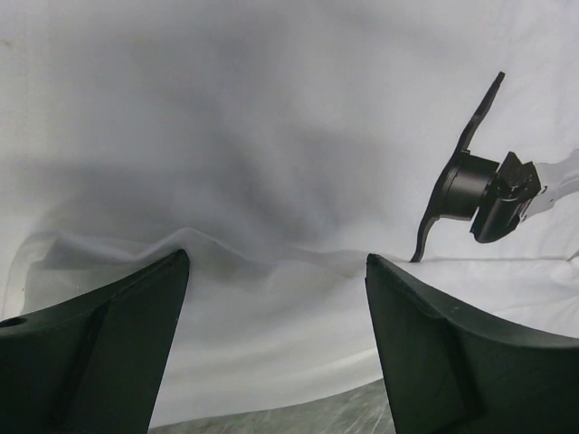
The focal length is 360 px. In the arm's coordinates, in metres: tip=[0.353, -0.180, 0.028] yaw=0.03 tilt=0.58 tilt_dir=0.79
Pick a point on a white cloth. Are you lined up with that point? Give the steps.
White cloth: at (272, 137)
Where the gripper would land: (258, 240)
Error right in the image ≈ 0.006 m
Error up in the image ≈ 0.048 m
Image right, in the arm's axes = (cos(yaw), sin(yaw)) = (cos(0.03), sin(0.03)) = (1.000, 0.030)
Image up, in the arm's axes = (-sin(yaw), cos(yaw)) = (-0.030, 1.000)
Move = error right × image right + error up × image up = 0.006 × (1.000, 0.030) + 0.048 × (-0.030, 1.000) = (0.005, 0.048) m
Goal = tip + move = (0.353, -0.180) + (0.005, 0.048) = (0.358, -0.132) m
Distance to move = √(0.005² + 0.048²) = 0.048 m
Lined up (within 0.02 m)? 0.048 ≥ 0.02, so no
